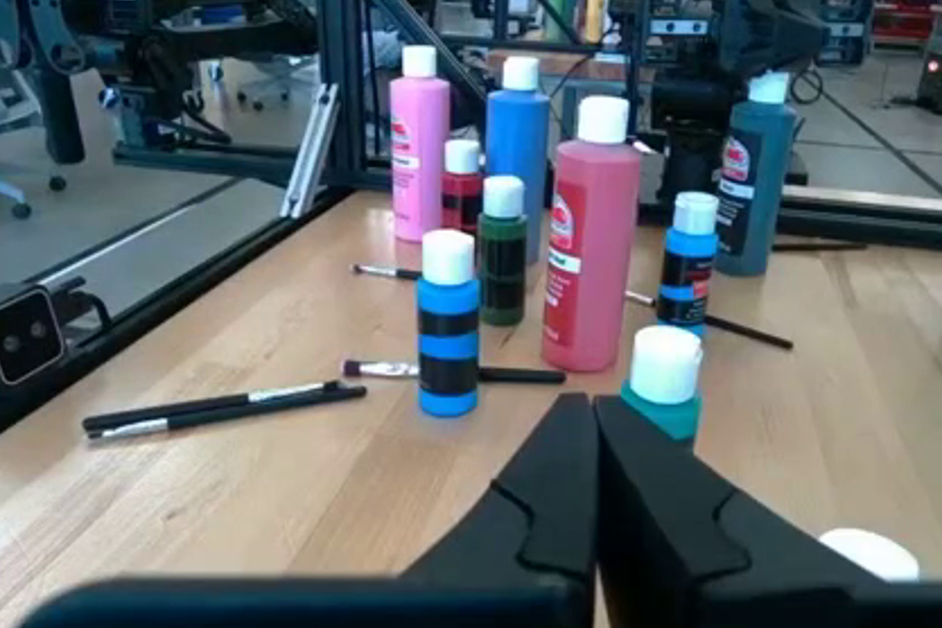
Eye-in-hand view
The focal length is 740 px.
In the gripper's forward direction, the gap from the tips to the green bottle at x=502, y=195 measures 0.380 m.
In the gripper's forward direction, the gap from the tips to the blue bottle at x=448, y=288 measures 0.263 m.
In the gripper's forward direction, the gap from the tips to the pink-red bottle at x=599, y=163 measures 0.305 m.
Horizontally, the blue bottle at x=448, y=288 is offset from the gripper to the left.
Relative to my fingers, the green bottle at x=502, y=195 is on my left.
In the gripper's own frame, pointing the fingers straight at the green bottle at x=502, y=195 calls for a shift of 0.028 m left and 0.049 m down.
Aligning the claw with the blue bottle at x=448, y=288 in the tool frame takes 0.052 m left and 0.072 m down.
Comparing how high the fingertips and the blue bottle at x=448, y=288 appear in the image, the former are lower.
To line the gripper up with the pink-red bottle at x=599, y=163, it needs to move 0.028 m right.
